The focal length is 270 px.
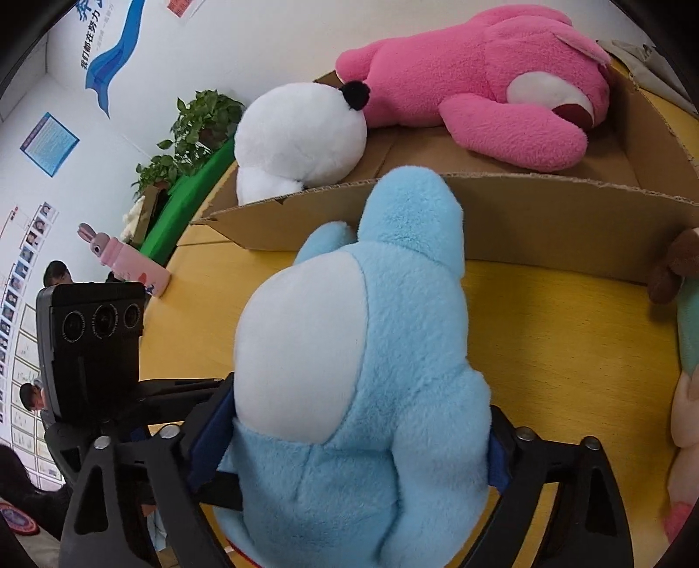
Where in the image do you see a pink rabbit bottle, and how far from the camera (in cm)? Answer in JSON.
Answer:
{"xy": [130, 266], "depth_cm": 42.2}

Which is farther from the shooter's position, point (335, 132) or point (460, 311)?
point (335, 132)

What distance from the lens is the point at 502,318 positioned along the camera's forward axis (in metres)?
0.15

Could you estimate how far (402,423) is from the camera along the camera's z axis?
73mm

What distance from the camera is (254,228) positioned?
248 millimetres

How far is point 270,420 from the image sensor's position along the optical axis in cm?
8.0

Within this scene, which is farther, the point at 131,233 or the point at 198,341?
the point at 131,233

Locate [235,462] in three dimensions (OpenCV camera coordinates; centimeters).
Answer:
(-4.4, 6.4, 8.6)

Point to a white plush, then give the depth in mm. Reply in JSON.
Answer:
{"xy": [302, 140], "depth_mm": 219}

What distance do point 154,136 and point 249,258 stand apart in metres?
1.94

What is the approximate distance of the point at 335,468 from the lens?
7.3cm

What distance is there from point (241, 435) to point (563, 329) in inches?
6.90

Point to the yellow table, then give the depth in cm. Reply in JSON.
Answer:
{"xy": [568, 341], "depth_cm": 11.7}

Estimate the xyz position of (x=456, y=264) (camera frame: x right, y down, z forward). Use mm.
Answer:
(40, -13, 91)

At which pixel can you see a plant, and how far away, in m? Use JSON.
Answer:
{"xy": [196, 127], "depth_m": 0.882}

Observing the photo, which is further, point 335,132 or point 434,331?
point 335,132

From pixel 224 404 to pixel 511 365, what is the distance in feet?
0.49

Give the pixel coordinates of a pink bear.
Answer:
[480,78]

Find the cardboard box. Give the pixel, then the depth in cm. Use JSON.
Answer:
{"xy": [545, 218], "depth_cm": 9.8}

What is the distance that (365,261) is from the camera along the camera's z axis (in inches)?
3.35

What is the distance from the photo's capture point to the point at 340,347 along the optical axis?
7.7cm

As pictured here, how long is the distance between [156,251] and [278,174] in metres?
0.92

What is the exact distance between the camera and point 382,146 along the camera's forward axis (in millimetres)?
281
